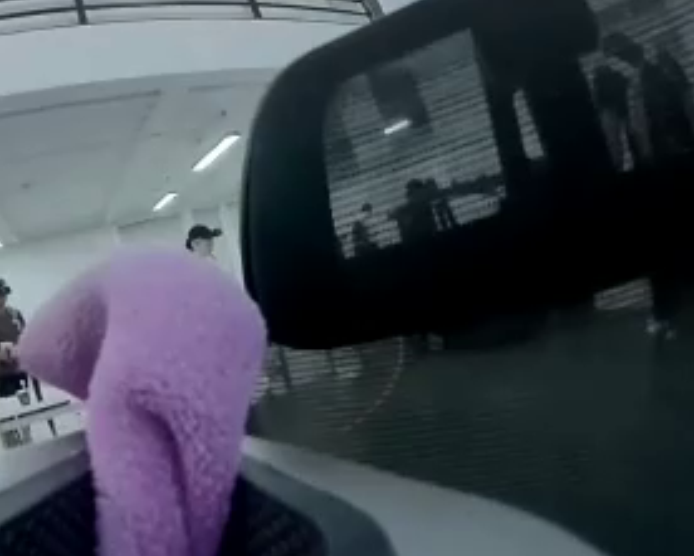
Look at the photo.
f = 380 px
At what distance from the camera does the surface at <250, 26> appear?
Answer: 2.31 metres.
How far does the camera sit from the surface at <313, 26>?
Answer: Somewhere near 2.68 metres.
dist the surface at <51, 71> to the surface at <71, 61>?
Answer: Around 0.14 metres.
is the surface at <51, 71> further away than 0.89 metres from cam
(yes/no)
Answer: Yes
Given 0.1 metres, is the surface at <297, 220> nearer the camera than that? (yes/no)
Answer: No
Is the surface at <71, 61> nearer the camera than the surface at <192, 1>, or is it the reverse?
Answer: The surface at <71, 61>, I think.
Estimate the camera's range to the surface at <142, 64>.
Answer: About 1.79 metres from the camera.
